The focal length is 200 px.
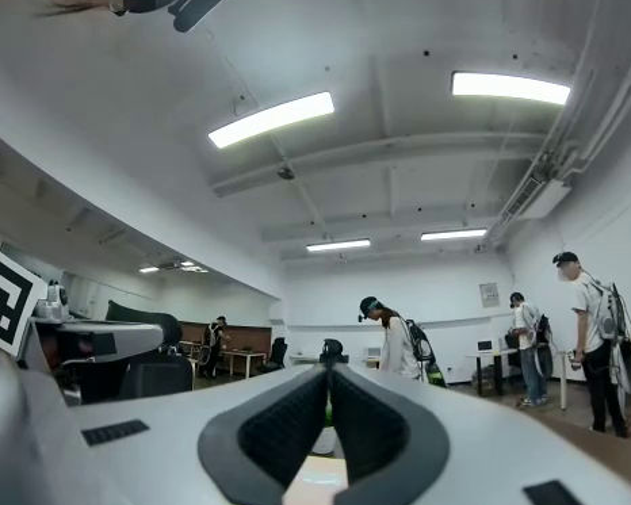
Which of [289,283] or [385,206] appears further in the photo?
[289,283]

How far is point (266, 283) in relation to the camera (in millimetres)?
4616

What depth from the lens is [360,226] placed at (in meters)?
3.909

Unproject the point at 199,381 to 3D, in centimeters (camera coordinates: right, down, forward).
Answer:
(-269.6, 288.9, 386.6)

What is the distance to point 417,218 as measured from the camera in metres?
3.559

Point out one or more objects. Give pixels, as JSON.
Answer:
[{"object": "folder", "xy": [314, 498]}]

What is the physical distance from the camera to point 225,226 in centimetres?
356.2

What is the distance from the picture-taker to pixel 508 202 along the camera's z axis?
2339 mm

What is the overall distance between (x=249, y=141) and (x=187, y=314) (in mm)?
5859

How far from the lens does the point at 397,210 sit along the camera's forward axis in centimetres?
365.5

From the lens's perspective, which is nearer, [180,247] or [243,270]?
[180,247]

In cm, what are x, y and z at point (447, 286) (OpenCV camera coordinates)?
(296.0, 73.9, 403.0)

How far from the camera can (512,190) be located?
265.3 cm

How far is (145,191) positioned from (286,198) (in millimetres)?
2205

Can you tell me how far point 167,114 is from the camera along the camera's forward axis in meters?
2.116

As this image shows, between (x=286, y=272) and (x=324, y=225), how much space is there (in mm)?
2228

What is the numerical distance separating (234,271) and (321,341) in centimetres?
259.6

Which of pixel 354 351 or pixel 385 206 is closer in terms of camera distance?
pixel 385 206
